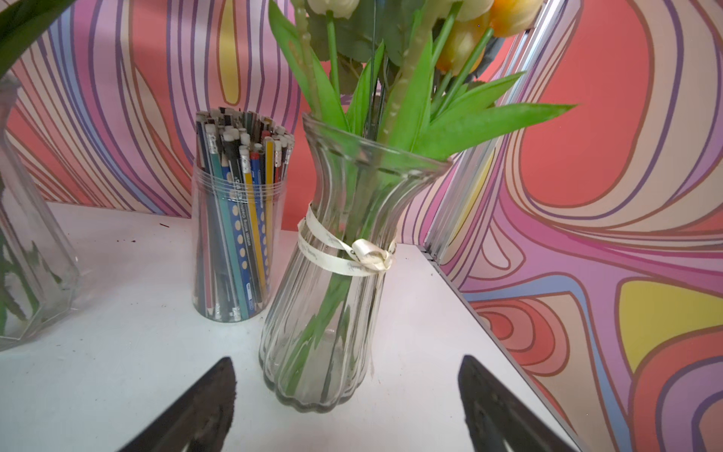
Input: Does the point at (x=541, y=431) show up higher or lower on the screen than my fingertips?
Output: The point at (x=541, y=431) is lower in the 2D image.
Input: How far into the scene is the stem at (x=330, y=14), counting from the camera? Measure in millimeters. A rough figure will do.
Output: 157 millimetres, roughly.
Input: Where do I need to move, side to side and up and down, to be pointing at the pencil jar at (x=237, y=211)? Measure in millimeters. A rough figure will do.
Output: Translate 99 millimetres left and 0 millimetres up.
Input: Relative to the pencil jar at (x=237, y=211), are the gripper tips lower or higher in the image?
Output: The gripper tips are lower in the image.
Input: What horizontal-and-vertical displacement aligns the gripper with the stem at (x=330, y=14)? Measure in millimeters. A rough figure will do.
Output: Just 13 millimetres left and 127 millimetres up.
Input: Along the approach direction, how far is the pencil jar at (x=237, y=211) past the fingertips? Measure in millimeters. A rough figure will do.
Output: Close to 139 millimetres.
